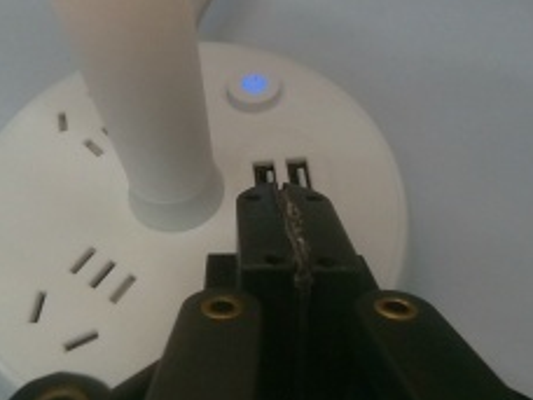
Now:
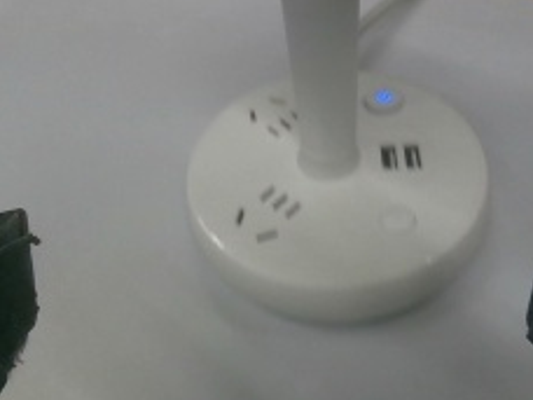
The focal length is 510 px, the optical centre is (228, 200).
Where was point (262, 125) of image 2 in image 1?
[77, 137]
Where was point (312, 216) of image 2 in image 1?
[152, 293]
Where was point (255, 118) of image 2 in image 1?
[66, 124]
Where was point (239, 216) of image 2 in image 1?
[36, 308]
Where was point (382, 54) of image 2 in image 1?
[251, 12]
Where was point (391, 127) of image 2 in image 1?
[267, 131]
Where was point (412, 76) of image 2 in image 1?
[291, 40]
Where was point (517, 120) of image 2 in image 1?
[426, 97]
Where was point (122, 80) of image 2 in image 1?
out of view
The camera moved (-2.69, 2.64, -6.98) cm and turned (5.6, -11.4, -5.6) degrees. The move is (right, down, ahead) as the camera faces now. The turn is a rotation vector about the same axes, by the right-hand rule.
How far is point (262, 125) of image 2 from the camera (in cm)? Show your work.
In image 1: (77, 137)
Lens distortion: small
Corrected for the turn = (77, 137) rotated by (-5.6, 11.4, 5.6) degrees = (187, 180)
Shift in x = 187 - 262 = -75 px
Pixels from centre = 187 - 228 = -41 px
Depth = (focal length × move right - pixels from centre × move ahead) / shift = (510 × (-2.69) - (-41) × (-6.98)) / (-75) = (-1371.9 - 286.18) / (-75) = -1658.08 / (-75) = 22.1 cm
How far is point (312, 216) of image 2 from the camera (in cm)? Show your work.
In image 1: (152, 293)
Lens distortion: small
Corrected for the turn = (152, 293) rotated by (-5.6, 11.4, 5.6) degrees = (242, 341)
Shift in y = 341 - 216 = 125 px
Pixels from centre = 341 - 200 = 141 px
Depth = (focal length × move down - pixels from centre × move ahead) / shift = (510 × 2.64 - 141 × (-6.98)) / 125 = (1346.4 - (-984.18)) / 125 = 2330.58 / 125 = 18.6 cm
